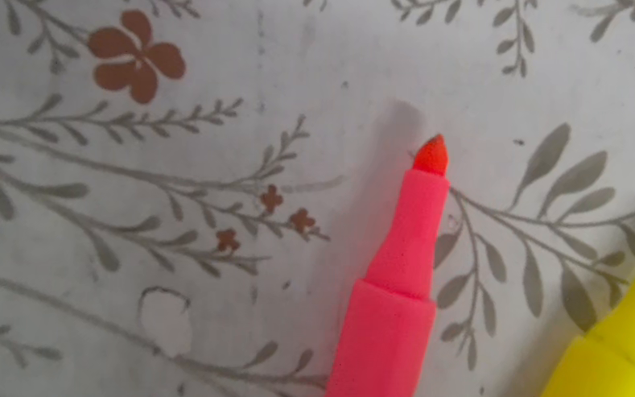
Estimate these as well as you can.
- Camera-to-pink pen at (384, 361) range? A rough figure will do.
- 3 in.
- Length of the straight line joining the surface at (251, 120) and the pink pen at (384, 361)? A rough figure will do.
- 2 in.
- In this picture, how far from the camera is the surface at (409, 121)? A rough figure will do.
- 4 in.
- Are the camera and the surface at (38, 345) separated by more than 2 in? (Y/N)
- Y.
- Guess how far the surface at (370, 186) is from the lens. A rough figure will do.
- 4 in.
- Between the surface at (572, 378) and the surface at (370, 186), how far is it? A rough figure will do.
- 2 in.
